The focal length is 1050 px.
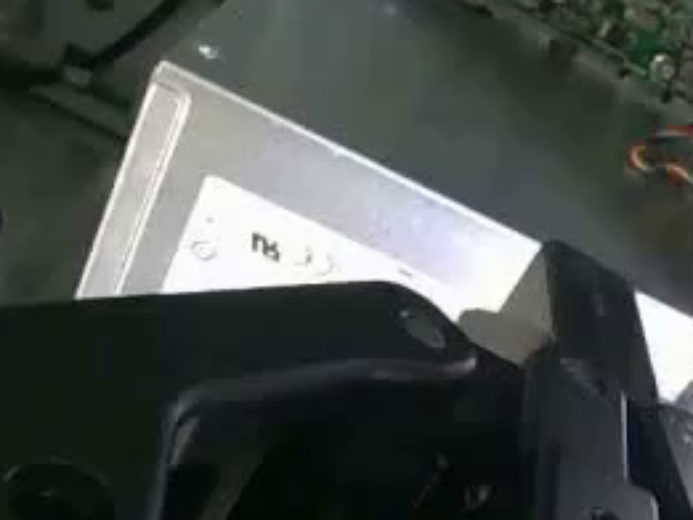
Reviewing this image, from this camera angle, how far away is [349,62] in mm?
254

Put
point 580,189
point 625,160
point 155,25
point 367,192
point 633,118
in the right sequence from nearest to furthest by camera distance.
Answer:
point 367,192 → point 580,189 → point 625,160 → point 633,118 → point 155,25

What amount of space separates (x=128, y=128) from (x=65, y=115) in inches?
0.85

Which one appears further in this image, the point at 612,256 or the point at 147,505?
the point at 612,256

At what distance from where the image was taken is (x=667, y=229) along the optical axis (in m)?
0.26

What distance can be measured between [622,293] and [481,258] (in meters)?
0.07

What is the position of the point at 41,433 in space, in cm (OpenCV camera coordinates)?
(-2.1, 1.2, 7.9)

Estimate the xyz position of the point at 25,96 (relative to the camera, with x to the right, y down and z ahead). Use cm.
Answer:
(-10.8, -5.5, 38.9)

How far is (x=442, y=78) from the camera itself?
27.5 cm

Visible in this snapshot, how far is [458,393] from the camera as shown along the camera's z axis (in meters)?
0.11

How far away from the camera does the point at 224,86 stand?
215 mm

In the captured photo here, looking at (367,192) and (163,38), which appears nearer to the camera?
(367,192)

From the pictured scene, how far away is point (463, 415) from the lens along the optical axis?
0.11m

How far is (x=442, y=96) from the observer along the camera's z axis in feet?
0.86

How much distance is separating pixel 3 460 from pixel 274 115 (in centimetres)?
14.6

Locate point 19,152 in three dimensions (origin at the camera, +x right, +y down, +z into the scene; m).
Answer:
(-0.102, -0.033, 0.360)

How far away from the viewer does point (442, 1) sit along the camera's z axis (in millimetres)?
330

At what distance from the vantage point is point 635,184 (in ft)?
0.90

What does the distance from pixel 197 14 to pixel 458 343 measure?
0.28 metres

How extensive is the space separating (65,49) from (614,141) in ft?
0.63

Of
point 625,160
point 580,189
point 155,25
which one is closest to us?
point 580,189

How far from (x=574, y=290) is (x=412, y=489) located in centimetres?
4.5

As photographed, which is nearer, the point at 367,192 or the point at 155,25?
the point at 367,192
